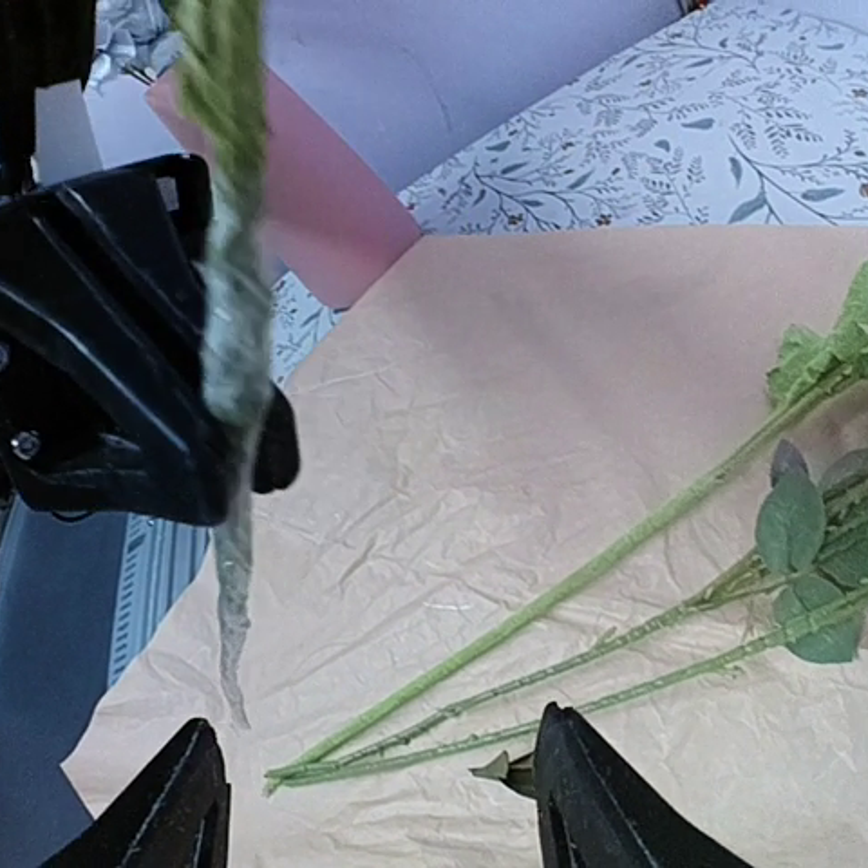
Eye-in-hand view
Given the gripper's current pointing direction, how far ahead of the fingertips is the green leaf seen at [791, 519] in millimetres?
108
how much further forward from the fingertips to the wrapping paper seen at [521, 389]
Answer in millimetres.
283
Tell me the sideways offset of the green leaf seen at [791, 519] relative to the end effector. Answer in millimetres.
right by 166
Which way, and how far, should the hand shift sideways to be centered on the wrapping paper seen at [521, 389] in millimetres?
right by 90
